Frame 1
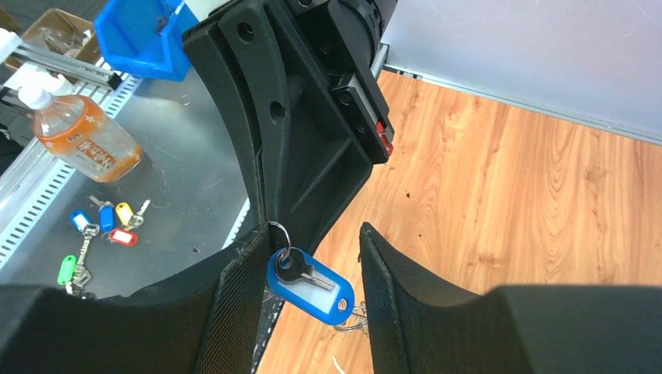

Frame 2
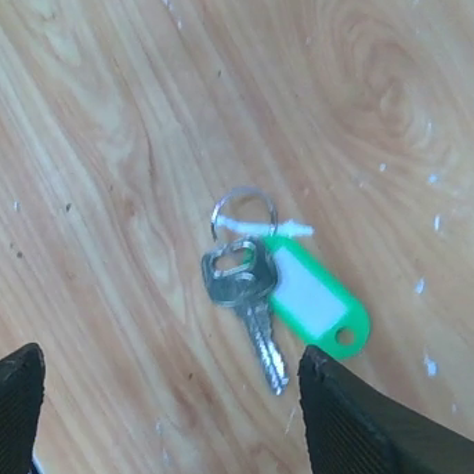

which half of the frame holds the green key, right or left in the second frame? Right
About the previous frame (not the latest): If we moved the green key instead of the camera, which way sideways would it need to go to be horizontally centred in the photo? Right
